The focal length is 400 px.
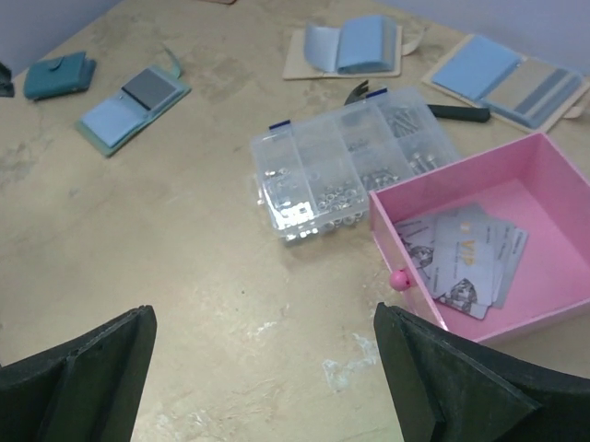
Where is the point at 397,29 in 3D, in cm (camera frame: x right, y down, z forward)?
(14.6, -27.3, 58.1)

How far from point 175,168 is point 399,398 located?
0.458 metres

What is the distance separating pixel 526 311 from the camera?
36.5cm

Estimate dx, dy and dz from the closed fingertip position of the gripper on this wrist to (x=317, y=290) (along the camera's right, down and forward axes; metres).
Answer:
(0.034, 0.033, 0.263)

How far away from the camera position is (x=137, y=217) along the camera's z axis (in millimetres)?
490

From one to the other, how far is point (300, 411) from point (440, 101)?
0.392 metres

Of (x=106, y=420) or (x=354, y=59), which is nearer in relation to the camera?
(x=106, y=420)

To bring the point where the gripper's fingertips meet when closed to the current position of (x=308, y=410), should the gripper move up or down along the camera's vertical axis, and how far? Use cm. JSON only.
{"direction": "down", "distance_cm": 13.1}

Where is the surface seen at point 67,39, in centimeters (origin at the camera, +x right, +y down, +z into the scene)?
(-43.8, -35.1, 74.2)

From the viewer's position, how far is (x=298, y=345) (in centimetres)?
38.3

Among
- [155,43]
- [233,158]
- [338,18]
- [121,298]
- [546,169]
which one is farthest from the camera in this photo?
[155,43]

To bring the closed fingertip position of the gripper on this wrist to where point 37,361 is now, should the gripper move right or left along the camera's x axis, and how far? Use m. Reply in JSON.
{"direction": "left", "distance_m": 0.046}

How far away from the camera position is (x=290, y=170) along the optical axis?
0.440 metres

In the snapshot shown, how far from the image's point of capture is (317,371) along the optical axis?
36.9 centimetres

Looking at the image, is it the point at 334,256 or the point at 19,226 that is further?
the point at 19,226

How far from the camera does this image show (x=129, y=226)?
0.485m

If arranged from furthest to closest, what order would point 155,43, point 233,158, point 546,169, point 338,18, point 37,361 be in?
point 155,43 → point 338,18 → point 233,158 → point 546,169 → point 37,361

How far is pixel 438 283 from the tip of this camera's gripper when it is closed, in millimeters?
281

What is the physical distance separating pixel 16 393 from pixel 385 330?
4.16 inches

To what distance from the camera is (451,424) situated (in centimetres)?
8.9

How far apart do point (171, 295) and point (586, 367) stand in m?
0.389

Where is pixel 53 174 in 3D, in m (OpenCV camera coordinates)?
(-0.348, -0.067, 0.552)

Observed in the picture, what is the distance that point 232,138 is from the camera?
0.531m

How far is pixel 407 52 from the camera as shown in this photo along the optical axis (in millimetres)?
556

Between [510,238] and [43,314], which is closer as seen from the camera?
[510,238]

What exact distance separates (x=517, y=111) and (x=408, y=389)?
447 millimetres
